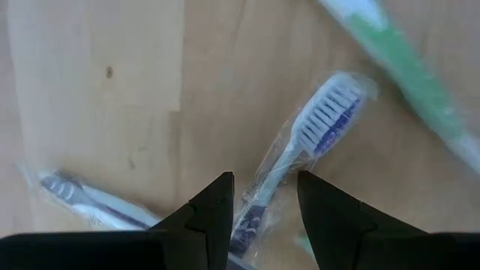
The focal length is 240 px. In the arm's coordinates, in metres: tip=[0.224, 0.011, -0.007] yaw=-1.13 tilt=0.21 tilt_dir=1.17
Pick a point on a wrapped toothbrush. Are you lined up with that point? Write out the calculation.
Wrapped toothbrush: pixel (300, 161)
Spot straight below the gripper: (264, 178)
Offset right in the picture ~ 0.015 m
Offset up in the picture ~ 0.009 m
Picture right, in the arm's axes = (cos(yaw), sin(yaw)) = (cos(-1.13), sin(-1.13)) = (0.427, -0.904)
Picture up, in the arm's axes = (-sin(yaw), cos(yaw)) = (0.904, 0.427)
Move = offset right * picture right + offset up * picture up = 0.015 * (0.427, -0.904) + 0.009 * (0.904, 0.427) = (0.015, -0.010) m
Goal = tip + move = (0.224, 0.011) + (0.015, -0.010) = (0.239, 0.001) m
Distance to move = sqrt(0.015**2 + (-0.010)**2) = 0.018 m
Lined up (within 0.02 m)? 0.018 < 0.02, so yes
